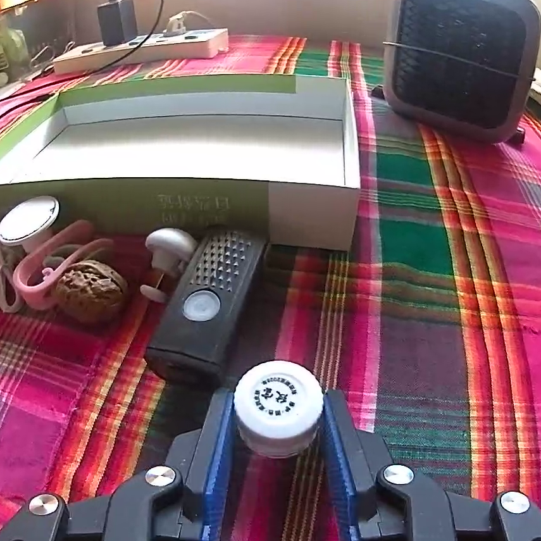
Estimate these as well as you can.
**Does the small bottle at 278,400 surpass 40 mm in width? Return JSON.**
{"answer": false}

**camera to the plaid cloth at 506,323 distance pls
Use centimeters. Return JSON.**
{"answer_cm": 15.3}

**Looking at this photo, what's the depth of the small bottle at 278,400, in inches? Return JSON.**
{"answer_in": 4.5}

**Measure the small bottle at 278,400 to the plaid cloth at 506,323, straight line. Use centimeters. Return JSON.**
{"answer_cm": 11.3}

